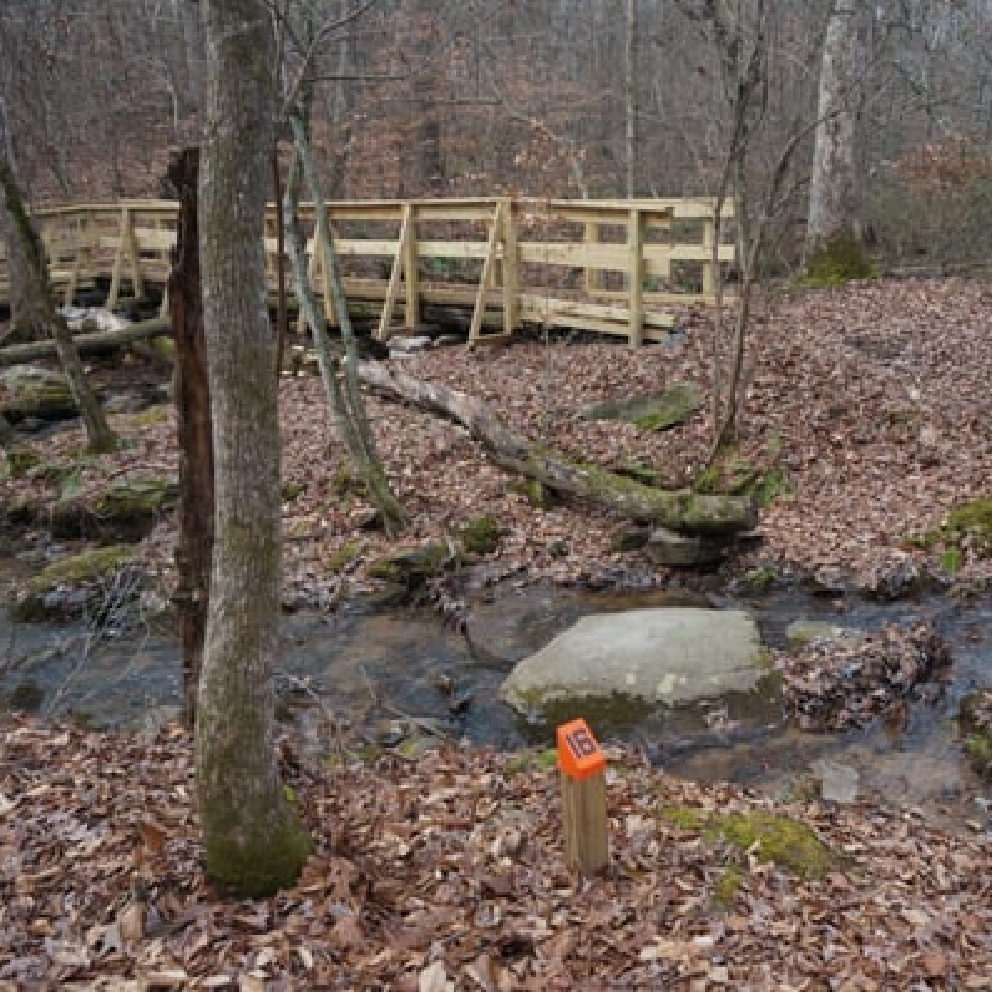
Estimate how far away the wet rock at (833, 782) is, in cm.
511.7
